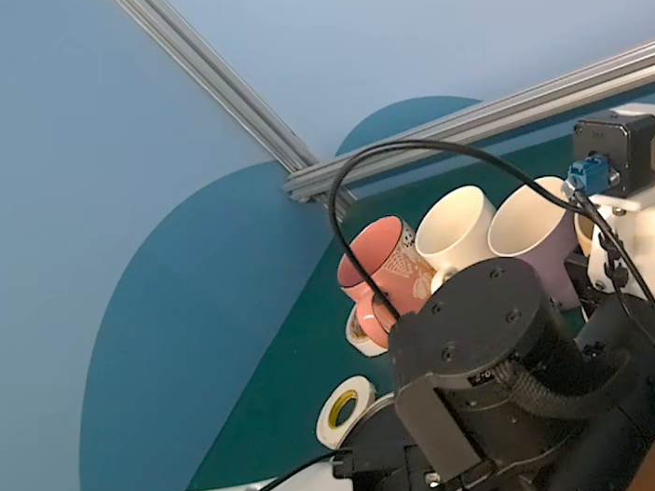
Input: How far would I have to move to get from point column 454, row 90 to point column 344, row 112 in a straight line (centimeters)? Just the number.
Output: 18.2
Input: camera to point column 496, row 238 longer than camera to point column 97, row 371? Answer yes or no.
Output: no
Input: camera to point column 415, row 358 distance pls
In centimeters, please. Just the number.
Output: 26.4
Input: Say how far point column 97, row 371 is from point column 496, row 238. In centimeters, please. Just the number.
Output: 52.3
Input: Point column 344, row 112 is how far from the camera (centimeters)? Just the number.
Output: 90.0
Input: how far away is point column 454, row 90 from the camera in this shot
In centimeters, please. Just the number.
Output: 77.2
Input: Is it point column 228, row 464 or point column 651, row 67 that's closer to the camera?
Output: point column 651, row 67
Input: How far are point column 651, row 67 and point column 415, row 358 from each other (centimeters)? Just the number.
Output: 45.8
